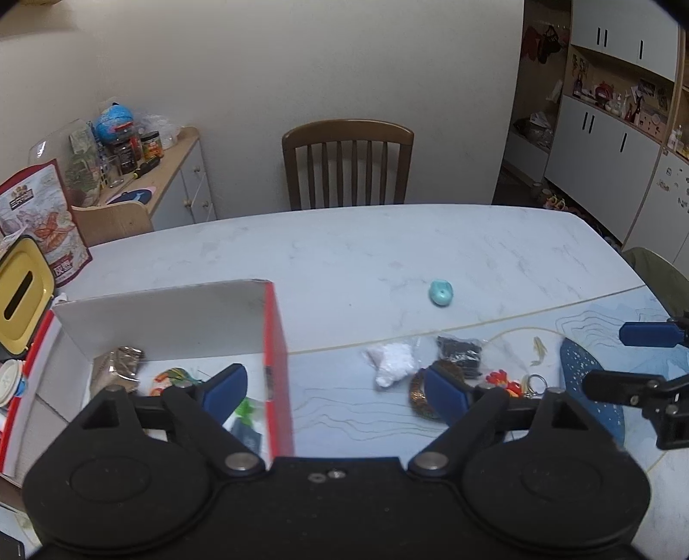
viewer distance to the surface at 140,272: 18.3 in
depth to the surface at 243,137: 39.9 in
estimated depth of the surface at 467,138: 45.5 in
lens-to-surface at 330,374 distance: 13.4 in
